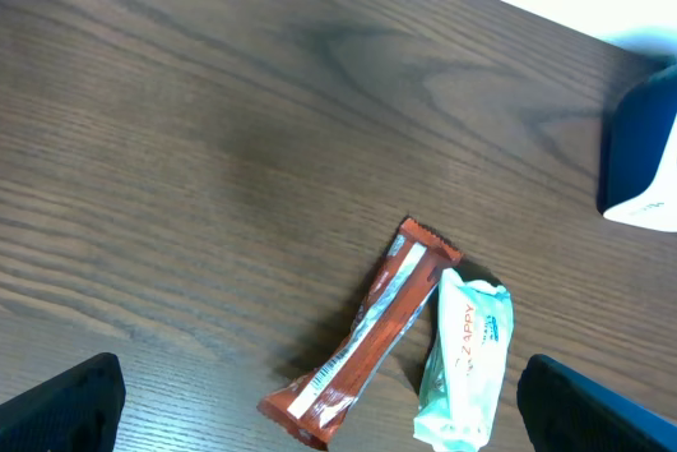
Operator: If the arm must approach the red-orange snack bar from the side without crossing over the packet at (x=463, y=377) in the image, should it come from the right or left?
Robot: left
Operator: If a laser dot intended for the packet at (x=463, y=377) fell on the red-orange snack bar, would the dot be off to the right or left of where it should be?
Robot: left
